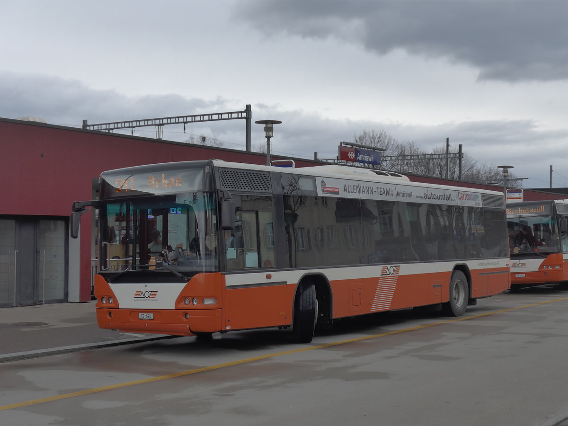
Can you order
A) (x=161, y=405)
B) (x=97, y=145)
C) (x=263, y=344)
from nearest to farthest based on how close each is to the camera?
(x=161, y=405)
(x=263, y=344)
(x=97, y=145)

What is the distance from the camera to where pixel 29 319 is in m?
15.0

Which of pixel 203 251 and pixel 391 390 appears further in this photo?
pixel 203 251

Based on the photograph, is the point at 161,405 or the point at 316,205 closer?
the point at 161,405

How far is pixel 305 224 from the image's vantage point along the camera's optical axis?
12.0 m

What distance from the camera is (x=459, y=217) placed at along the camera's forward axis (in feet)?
55.0

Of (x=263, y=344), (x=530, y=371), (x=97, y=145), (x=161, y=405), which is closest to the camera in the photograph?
(x=161, y=405)

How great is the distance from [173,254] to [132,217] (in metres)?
1.04

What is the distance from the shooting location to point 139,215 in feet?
36.1

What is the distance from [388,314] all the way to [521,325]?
3.79 meters

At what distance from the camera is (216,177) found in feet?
34.5

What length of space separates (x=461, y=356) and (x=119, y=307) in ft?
17.1

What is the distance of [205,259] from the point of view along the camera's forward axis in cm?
1031

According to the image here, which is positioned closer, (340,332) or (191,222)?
(191,222)

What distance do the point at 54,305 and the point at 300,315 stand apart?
8.69 m

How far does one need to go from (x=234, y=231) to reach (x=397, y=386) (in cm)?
368

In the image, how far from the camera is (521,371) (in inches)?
355

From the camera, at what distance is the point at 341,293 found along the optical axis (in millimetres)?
12680

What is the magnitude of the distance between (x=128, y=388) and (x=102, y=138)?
39.6 ft

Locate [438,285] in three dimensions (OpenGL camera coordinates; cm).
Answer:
(344, -160, -1569)

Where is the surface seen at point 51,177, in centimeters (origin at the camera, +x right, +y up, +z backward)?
(-590, 91, -1791)

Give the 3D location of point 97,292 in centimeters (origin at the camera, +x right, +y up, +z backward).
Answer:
(-297, -126, -1123)

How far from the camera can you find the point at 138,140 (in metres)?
19.9
